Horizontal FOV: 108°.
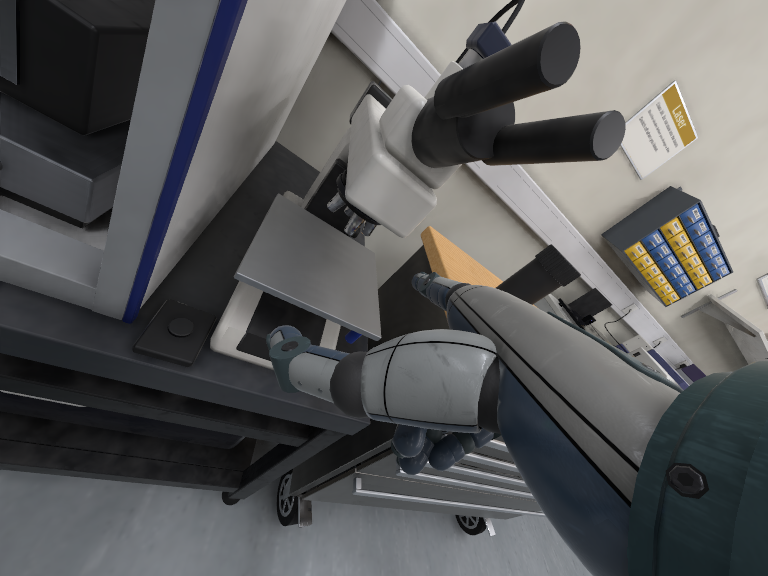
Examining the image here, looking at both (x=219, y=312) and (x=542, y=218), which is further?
(x=542, y=218)

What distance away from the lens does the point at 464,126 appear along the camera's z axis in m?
0.236

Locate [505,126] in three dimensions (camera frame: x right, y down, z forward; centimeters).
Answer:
(10.7, -14.2, 24.6)

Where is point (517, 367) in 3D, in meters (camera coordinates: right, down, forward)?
(0.033, 0.020, 0.069)

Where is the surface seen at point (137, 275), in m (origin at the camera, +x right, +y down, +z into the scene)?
(-0.281, -0.014, 0.318)

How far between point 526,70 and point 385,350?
170 mm

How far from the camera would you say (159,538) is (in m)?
0.696

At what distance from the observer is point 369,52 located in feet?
2.932

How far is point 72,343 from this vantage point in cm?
32.2

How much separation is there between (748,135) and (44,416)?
99.90 inches

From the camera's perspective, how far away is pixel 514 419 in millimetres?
63

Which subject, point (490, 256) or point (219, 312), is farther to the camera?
point (490, 256)

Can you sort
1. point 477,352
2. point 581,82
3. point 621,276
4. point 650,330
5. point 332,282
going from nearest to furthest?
point 477,352 < point 332,282 < point 581,82 < point 621,276 < point 650,330

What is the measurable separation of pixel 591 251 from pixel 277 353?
1811 mm

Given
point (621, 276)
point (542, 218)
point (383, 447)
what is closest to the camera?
point (383, 447)

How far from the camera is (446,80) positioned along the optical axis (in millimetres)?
225

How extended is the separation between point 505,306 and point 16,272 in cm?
49.6

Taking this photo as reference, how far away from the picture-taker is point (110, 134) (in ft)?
1.307

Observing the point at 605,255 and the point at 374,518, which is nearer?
the point at 374,518

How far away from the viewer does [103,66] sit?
334mm

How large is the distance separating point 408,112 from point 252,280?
25.8 centimetres

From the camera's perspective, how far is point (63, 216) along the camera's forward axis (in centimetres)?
37.1

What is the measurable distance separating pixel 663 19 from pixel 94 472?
204.7 cm
